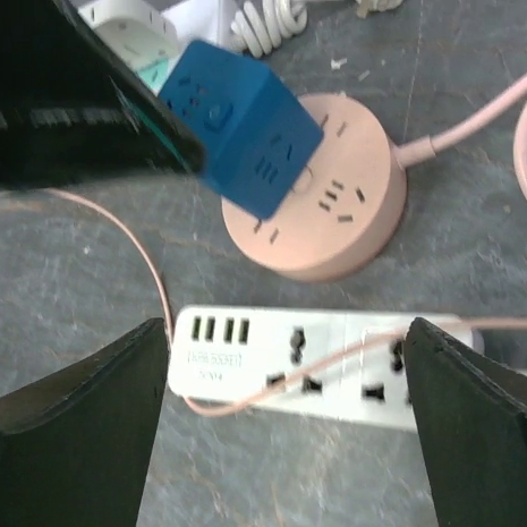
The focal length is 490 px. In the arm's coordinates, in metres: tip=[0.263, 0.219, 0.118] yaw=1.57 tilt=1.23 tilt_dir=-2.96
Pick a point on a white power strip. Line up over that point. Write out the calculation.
White power strip: at (231, 350)
Where the gripper would land: (370, 358)
Error right in the image ≈ -0.074 m
Error up in the image ≈ 0.008 m
Image right, in the arm's axes = (cos(yaw), sin(yaw)) = (cos(1.57), sin(1.57)) = (0.001, 1.000)
Image up, in the arm's axes = (-sin(yaw), cos(yaw)) = (-1.000, 0.001)
Move = error right × image right + error up × image up = -0.074 × (0.001, 1.000) + 0.008 × (-1.000, 0.001) = (-0.008, -0.074) m
Target = tip + move = (0.263, 0.219) + (-0.008, -0.074) = (0.255, 0.145) m
Distance to move = √((-0.008)² + (-0.074)²) = 0.074 m
Already lined up (within 0.02 m)? 0.074 ≥ 0.02, so no
